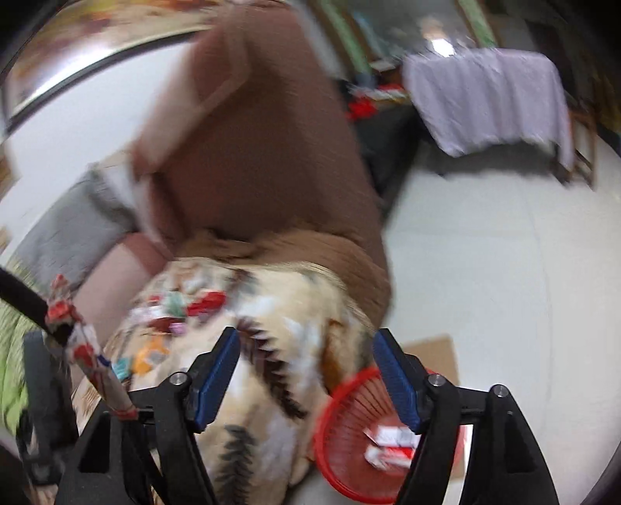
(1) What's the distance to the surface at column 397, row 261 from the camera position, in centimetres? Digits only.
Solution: 91.5
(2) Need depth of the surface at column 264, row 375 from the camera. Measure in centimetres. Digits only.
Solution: 29.4
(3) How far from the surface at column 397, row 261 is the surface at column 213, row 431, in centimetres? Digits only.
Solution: 86.6
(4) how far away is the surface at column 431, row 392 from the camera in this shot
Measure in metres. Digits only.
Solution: 0.067
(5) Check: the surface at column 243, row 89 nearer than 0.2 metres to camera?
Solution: No.
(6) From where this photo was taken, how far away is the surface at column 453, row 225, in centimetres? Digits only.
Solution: 91.3
